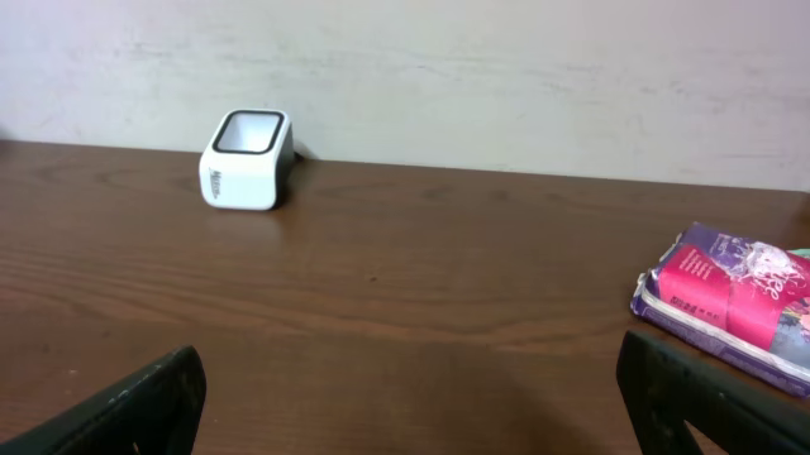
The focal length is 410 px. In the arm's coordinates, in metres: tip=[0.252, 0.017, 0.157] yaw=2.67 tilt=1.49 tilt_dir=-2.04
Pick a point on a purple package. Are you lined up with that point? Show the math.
Purple package: at (722, 295)
Spot straight below the gripper: below the picture
Error right in the picture ≈ 0.245 m
Error up in the picture ≈ 0.179 m
Picture right, in the arm's axes = (cos(yaw), sin(yaw)) = (cos(2.67), sin(2.67)) = (-0.891, 0.454)
Picture up, in the arm's axes = (-sin(yaw), cos(yaw)) = (-0.454, -0.891)
Move = error right · picture right + error up · picture up = 0.245 · (-0.891, 0.454) + 0.179 · (-0.454, -0.891) = (-0.300, -0.048) m
Target = tip + move = (0.252, 0.017) + (-0.300, -0.048) = (-0.048, -0.031) m
Distance to move = √((-0.300)² + (-0.048)²) = 0.304 m
Lined up (within 0.02 m)? 0.304 ≥ 0.02, so no
